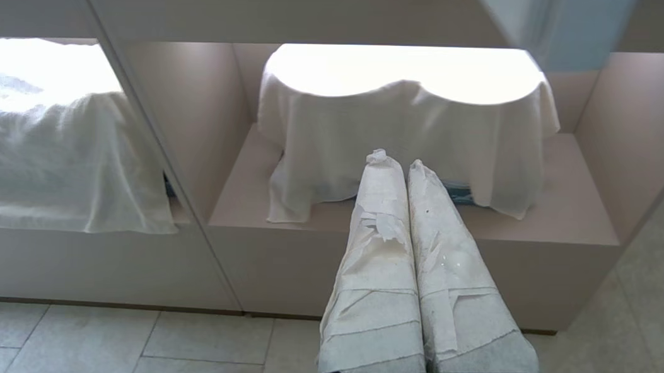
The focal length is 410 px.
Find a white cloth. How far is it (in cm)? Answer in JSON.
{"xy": [447, 105], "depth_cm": 68.7}
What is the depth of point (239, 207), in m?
0.86
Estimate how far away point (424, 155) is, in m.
0.76
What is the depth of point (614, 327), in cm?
110.3
